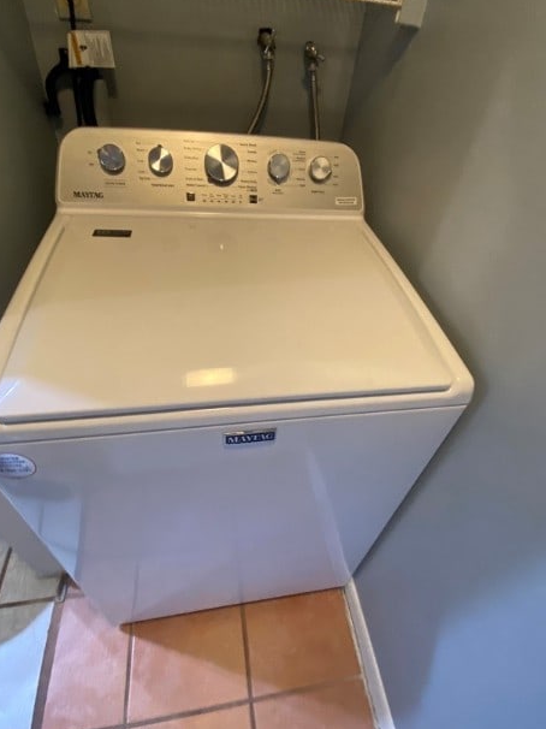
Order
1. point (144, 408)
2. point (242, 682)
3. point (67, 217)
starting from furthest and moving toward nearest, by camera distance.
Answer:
point (242, 682) > point (67, 217) > point (144, 408)

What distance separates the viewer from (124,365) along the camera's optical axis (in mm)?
601

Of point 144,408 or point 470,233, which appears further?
point 470,233

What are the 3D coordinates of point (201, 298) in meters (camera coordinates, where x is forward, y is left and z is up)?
(0.74, 0.13, 0.12)

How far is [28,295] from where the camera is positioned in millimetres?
713

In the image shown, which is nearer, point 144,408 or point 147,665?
point 144,408

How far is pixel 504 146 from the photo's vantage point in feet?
2.14

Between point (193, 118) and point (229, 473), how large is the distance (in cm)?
110

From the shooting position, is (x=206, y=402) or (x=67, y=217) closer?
(x=206, y=402)

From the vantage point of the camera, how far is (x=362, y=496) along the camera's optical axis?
32.7 inches

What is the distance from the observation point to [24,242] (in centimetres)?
109

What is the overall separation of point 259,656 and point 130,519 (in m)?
0.76

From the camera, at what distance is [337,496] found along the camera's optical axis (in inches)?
31.5

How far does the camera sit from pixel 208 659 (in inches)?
46.9

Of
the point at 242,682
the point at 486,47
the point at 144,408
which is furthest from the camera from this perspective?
the point at 242,682

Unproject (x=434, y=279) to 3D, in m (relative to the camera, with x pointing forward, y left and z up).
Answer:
(0.85, -0.33, 0.17)

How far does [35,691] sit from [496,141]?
1613mm

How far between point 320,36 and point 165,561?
1.40 metres

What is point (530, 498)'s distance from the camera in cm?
60

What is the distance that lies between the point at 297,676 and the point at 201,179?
134cm

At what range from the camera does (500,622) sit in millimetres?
668

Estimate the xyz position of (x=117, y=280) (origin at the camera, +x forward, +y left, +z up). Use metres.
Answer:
(0.77, 0.29, 0.15)

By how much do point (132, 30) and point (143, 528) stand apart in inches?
47.3
